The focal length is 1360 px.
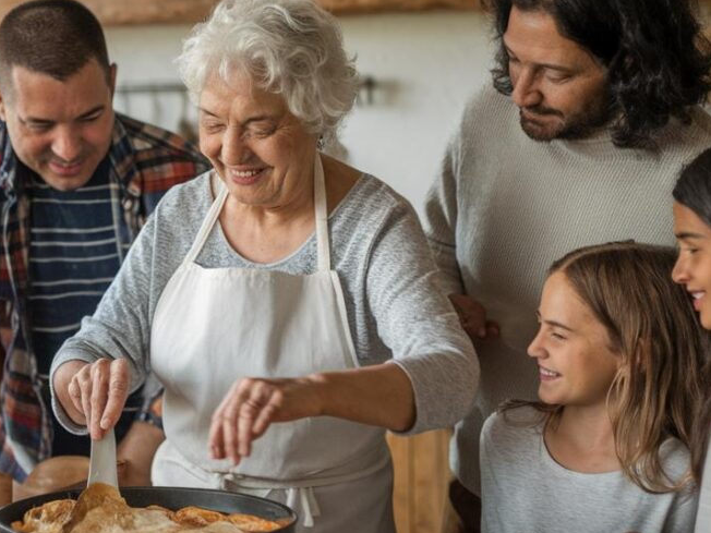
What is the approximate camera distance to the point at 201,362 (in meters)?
2.16

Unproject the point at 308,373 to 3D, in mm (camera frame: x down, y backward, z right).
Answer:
(168, -2137, -74)

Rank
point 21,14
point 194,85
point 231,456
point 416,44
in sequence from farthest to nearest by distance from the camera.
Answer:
point 416,44
point 21,14
point 194,85
point 231,456

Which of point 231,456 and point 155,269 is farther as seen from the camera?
point 155,269

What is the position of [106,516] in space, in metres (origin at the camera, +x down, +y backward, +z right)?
(0.33, -1.81, -0.33)

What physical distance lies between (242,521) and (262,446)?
0.29 m

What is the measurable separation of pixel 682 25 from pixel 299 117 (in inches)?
25.4

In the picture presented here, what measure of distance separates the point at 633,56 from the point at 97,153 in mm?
1079

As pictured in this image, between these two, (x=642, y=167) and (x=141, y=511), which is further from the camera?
(x=642, y=167)

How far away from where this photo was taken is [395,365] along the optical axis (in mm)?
1901

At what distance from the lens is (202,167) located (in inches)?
114

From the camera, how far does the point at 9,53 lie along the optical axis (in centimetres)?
261

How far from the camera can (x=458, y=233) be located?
251 cm

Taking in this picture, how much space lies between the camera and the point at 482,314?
2.37m

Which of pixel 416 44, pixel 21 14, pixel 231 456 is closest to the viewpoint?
pixel 231 456

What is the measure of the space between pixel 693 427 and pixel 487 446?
1.15 feet

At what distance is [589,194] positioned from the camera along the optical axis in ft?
7.62

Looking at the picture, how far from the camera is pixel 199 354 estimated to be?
217 cm

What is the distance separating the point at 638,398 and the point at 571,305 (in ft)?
0.57

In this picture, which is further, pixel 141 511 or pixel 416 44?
pixel 416 44

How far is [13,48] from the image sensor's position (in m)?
2.60

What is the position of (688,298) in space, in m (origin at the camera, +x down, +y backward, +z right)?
(0.05, -2.14, 0.51)

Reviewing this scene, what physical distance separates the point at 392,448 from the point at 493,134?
5.91ft
